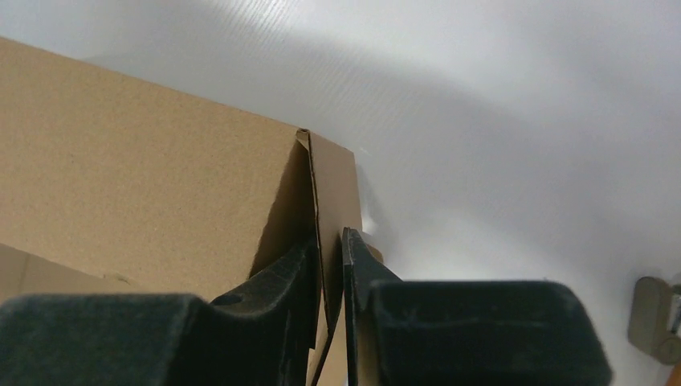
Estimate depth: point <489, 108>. 29.2 centimeters
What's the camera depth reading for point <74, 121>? 11.8 centimeters
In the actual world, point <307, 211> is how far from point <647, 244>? 32.6 centimeters
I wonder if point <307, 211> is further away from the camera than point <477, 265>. no
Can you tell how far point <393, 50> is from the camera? 29.0 centimeters
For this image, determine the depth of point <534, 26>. 28.5 centimeters
